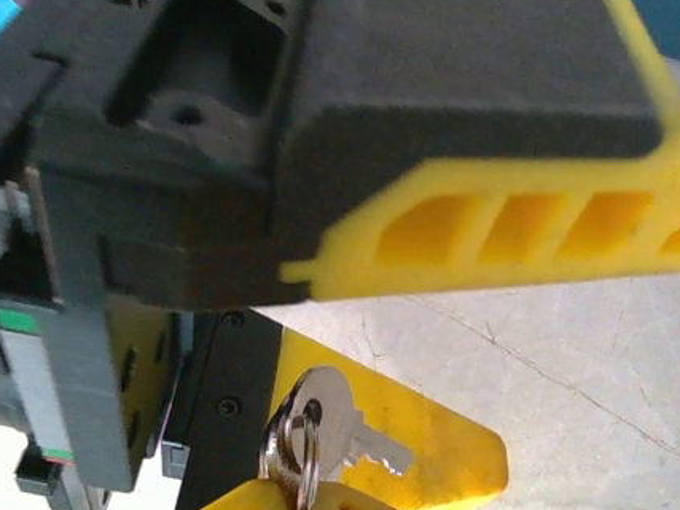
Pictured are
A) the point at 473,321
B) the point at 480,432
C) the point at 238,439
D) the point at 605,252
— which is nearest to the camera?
the point at 605,252

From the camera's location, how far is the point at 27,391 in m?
0.08

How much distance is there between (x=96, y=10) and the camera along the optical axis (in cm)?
7.8

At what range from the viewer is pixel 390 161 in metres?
0.05

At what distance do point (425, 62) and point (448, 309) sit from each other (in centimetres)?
16.2

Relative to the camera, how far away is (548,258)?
72 mm

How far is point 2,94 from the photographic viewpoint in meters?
0.06

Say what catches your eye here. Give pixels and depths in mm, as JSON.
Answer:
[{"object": "key", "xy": [336, 435], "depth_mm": 103}]

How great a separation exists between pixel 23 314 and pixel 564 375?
0.17m

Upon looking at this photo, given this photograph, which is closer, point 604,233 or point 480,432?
point 604,233

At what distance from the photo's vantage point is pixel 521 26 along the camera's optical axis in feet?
0.22

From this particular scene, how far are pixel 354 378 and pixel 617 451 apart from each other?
86mm

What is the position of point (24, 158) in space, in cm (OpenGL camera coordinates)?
(-3.1, 1.0, -6.0)

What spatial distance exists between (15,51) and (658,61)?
0.07 metres

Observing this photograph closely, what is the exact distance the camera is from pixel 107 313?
6.2 cm

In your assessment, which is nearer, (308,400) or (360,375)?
(308,400)

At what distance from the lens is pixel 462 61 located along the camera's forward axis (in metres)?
0.06

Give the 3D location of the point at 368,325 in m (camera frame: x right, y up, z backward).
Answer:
(0.010, -0.025, -0.220)
